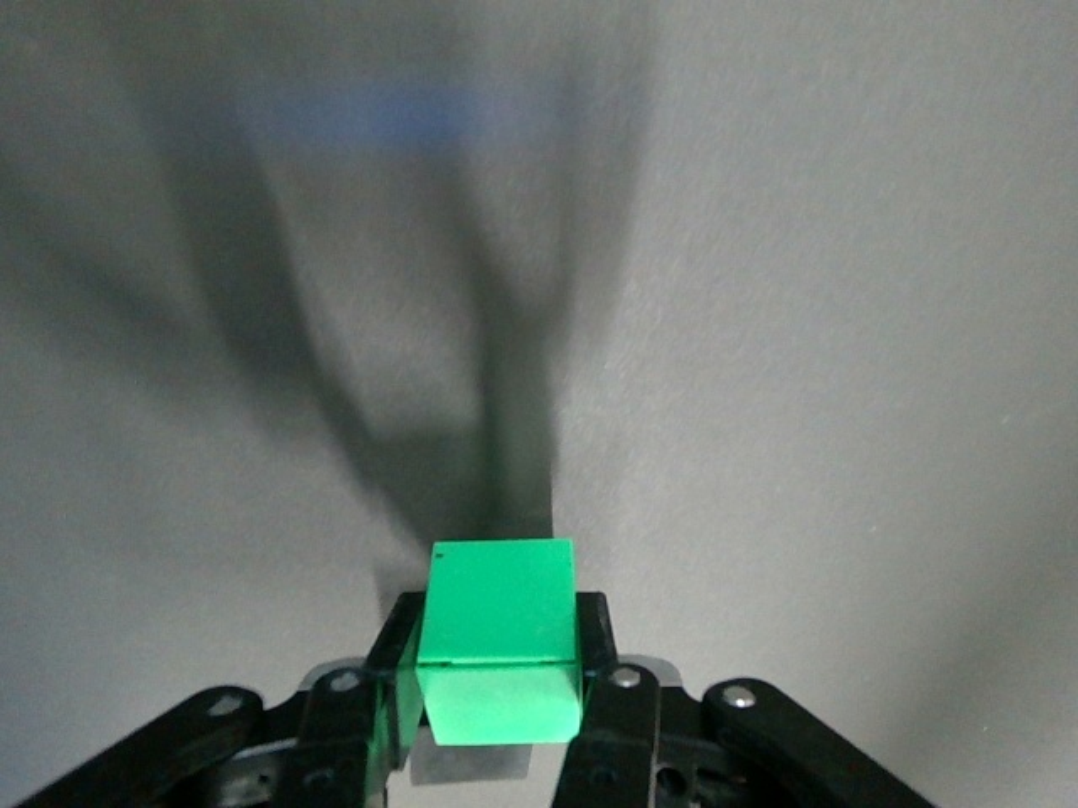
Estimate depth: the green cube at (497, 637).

It's roughly 139 millimetres from the lens.

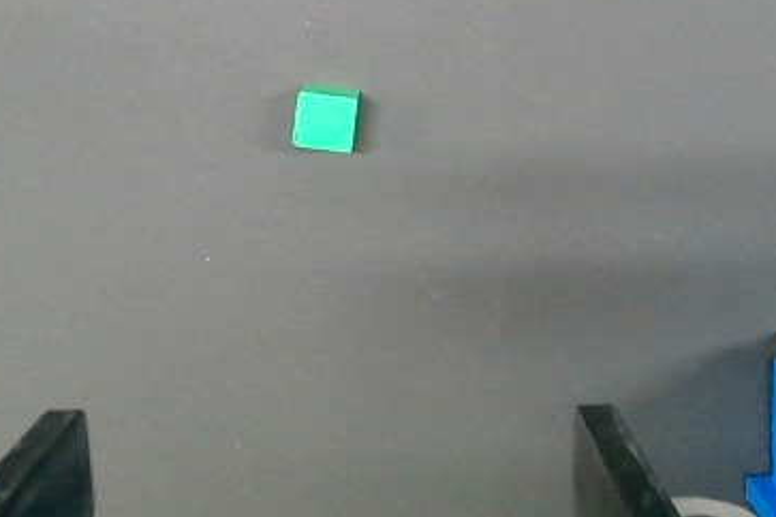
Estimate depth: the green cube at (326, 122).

It's roughly 521 millimetres from the lens.

